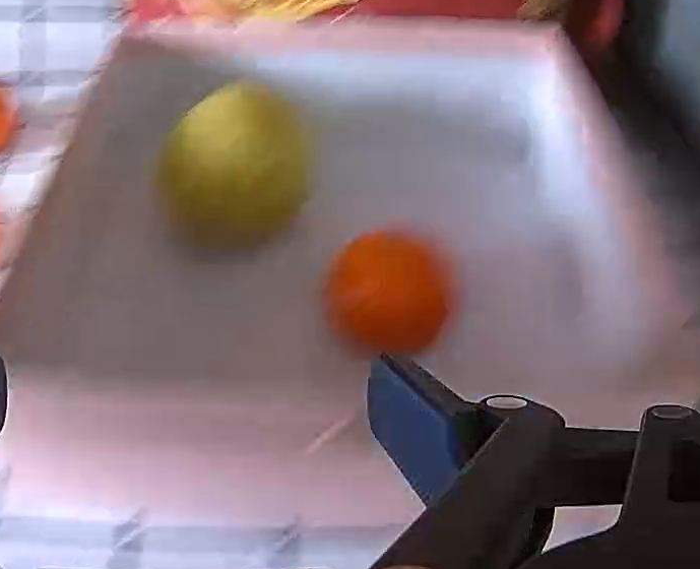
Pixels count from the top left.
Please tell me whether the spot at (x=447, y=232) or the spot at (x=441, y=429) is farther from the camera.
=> spot at (x=447, y=232)
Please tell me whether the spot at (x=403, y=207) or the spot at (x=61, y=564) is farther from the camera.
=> spot at (x=403, y=207)
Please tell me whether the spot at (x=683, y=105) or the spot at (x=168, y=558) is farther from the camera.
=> spot at (x=683, y=105)
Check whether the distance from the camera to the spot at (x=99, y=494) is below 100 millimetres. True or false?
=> False
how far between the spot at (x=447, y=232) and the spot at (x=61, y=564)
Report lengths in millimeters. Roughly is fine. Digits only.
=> 198
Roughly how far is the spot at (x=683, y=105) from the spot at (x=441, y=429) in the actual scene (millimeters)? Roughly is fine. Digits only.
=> 285
